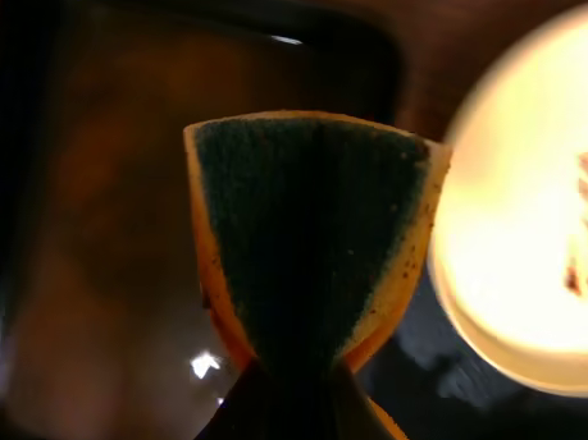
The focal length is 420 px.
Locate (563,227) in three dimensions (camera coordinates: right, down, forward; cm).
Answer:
(14.0, 0.4, 21.5)

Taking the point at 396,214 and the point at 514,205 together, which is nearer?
the point at 396,214

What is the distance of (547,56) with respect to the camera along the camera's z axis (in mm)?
210

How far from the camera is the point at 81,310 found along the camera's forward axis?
0.742 ft

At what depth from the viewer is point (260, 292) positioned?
72mm

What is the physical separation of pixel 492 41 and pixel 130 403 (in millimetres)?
277

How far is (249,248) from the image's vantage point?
7.3 centimetres

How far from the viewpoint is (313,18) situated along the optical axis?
0.707 feet

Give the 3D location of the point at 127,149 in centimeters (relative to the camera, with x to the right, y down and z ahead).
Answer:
(-8.9, -3.8, 22.1)

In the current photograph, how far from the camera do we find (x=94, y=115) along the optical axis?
220 millimetres

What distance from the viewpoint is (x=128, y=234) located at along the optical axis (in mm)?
223

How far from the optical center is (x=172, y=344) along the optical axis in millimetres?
227

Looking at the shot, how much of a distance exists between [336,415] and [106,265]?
195 millimetres

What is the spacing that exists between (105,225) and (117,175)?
0.028m

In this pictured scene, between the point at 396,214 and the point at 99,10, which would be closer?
the point at 396,214

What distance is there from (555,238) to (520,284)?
3.0 cm

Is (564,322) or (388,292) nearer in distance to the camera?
(388,292)
